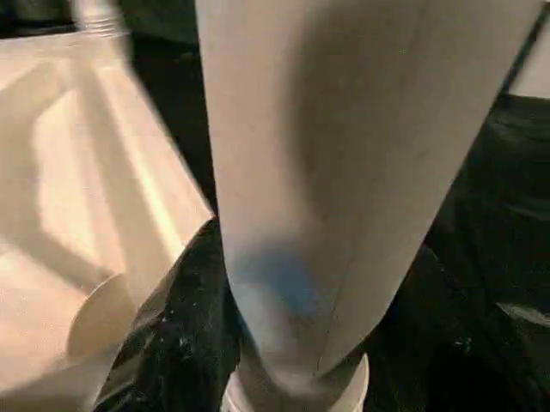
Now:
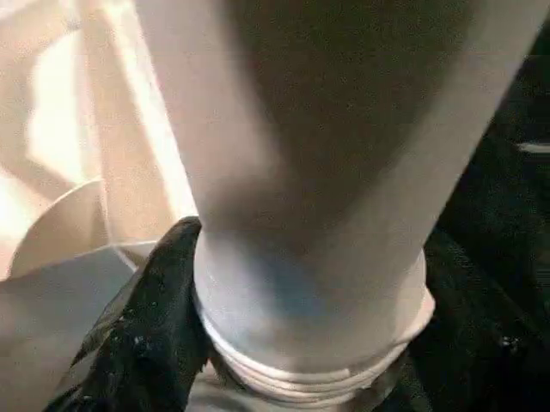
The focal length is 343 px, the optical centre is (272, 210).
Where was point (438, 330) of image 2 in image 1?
on the gripper
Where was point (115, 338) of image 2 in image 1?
on the gripper
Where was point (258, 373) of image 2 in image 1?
out of view
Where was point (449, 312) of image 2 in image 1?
on the gripper
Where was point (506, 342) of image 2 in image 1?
on the gripper
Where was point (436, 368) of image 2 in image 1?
on the gripper
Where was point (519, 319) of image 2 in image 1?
on the gripper
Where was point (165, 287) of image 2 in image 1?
on the gripper
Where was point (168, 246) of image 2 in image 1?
on the gripper
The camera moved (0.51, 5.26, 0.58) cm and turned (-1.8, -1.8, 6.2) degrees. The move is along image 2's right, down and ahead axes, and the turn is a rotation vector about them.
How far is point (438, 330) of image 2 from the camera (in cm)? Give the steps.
Same point in image 1: it moves with the camera, so can't triangulate
Depth: about 7.0 cm
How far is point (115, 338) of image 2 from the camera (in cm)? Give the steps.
Same point in image 1: it moves with the camera, so can't triangulate
Depth: about 6.0 cm
